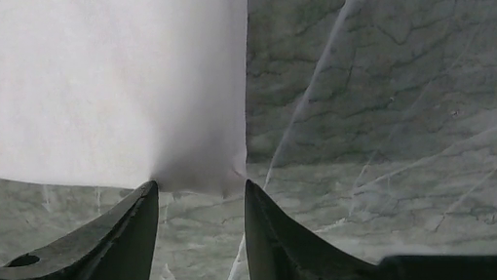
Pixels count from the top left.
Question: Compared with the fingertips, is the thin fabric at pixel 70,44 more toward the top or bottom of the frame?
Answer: The thin fabric at pixel 70,44 is closer to the top edge than the fingertips.

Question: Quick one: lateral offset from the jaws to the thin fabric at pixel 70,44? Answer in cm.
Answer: My estimate is 4.3 cm left.

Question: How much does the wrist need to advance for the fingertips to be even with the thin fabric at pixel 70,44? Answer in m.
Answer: About 0.027 m, forward only.

